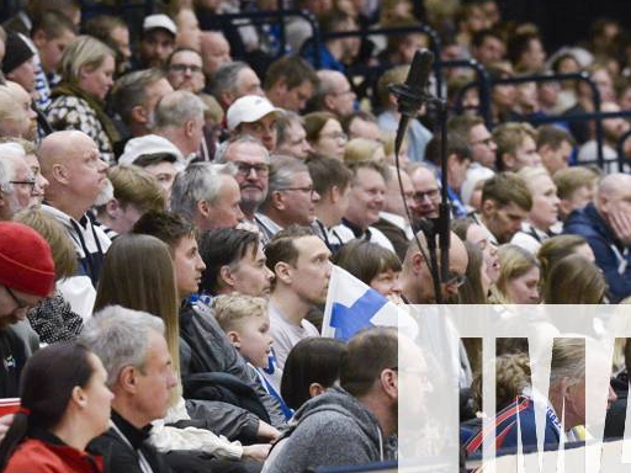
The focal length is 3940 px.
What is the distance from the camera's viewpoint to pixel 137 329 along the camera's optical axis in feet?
38.4

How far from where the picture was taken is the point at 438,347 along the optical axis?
1465 centimetres

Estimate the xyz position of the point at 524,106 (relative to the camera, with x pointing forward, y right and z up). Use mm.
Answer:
(32434, 1717, 1069)

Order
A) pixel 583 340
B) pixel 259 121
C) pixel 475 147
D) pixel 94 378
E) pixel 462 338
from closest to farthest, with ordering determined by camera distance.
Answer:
pixel 94 378 < pixel 583 340 < pixel 462 338 < pixel 259 121 < pixel 475 147

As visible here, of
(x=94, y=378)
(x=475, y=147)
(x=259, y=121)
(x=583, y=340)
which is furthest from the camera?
(x=475, y=147)

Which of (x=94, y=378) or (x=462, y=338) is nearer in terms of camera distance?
(x=94, y=378)

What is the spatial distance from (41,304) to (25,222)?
14.1 inches

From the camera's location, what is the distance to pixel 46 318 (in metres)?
14.0

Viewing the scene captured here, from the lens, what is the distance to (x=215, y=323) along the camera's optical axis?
15105mm

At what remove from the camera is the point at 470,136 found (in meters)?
26.3

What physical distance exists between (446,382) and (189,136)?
6659 millimetres

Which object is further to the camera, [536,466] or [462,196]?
[462,196]

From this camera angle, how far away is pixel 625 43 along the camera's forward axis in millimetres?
39686

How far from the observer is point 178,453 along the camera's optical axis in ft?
43.3

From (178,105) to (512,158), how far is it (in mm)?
6766

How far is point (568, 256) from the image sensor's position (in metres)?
19.5

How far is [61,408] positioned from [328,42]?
2028 centimetres

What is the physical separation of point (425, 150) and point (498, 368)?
11.2 metres

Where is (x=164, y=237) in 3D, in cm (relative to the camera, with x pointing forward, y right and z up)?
(1499, -57, 0)

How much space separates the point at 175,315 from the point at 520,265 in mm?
6141

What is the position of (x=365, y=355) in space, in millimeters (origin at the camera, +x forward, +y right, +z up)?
(12797, 162, -386)

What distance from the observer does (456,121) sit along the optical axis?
2661cm

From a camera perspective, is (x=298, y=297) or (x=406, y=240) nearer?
(x=298, y=297)
